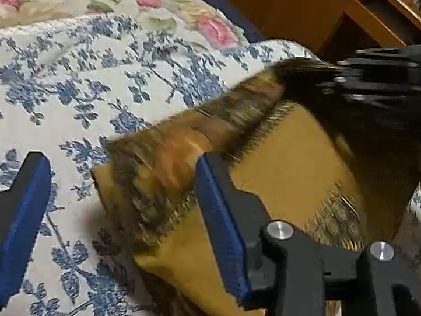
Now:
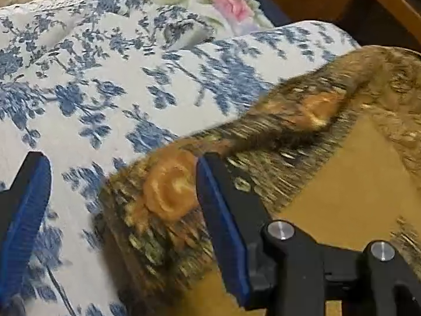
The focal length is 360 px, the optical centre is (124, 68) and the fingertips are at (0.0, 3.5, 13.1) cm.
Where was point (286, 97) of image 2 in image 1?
[236, 93]
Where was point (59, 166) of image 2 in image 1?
[57, 139]
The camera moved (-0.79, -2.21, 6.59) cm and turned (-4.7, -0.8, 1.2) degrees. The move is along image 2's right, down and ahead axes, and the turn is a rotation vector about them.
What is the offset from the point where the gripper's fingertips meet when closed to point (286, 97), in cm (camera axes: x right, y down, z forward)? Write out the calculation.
Match in image 1: (236, 93)
Lens distortion: too large to triangulate
Estimated depth: about 21.2 cm
Right of the camera: about 10.3 cm
Down from the camera: about 1.8 cm
Offset = (right, down, depth) - fingertips = (10.3, 1.8, 21.2) - (0.0, 3.5, 13.1) = (10.3, -1.7, 8.1) cm
Between the fingers? no
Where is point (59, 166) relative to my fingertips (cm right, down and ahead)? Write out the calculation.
Match in image 1: (57, 139)
Lens distortion: small
Without the rotation = (57, 139) rotated by (4.7, 0.8, -1.2) degrees = (64, 110)
Disparity in y = 110 - 166 = -56 px
Pixels from centre = 110 - 68 = 42 px
Depth = (focal length * move down - pixels from centre * move ahead) / disparity = (360 * (-2.21) - 42 * 6.59) / (-56) = (-795.6 - 276.78) / (-56) = -1072.38 / (-56) = 19.1 cm
Right of the camera: about -3.6 cm
Down from the camera: about 5.4 cm
Offset = (right, down, depth) - fingertips = (-3.6, 5.4, 19.1) - (0.0, 3.5, 13.1) = (-3.6, 1.9, 6.0) cm
Between the fingers? no
